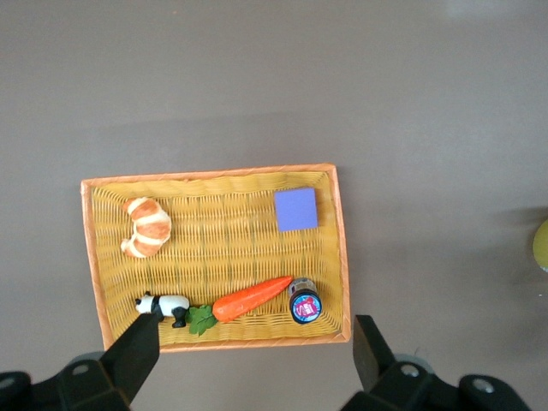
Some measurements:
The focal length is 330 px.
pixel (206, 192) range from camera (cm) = 55
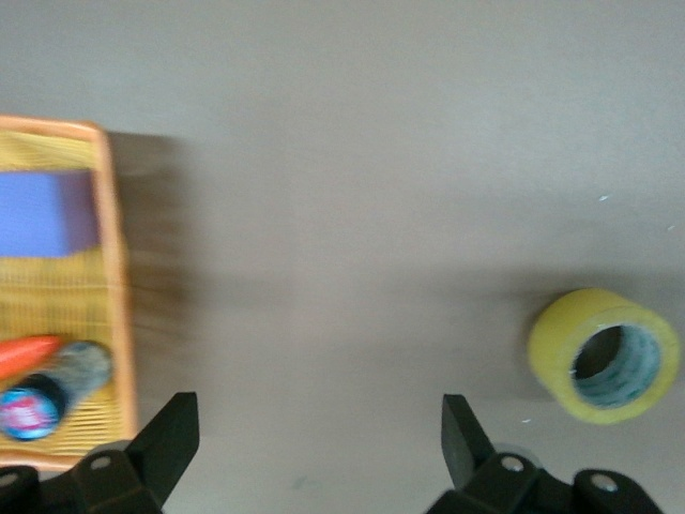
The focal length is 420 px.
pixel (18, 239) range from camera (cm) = 30
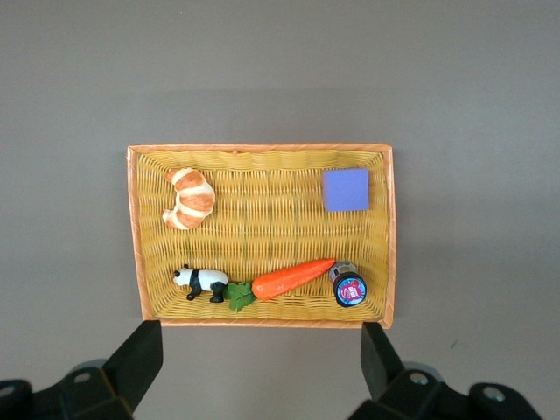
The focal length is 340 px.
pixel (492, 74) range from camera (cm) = 54
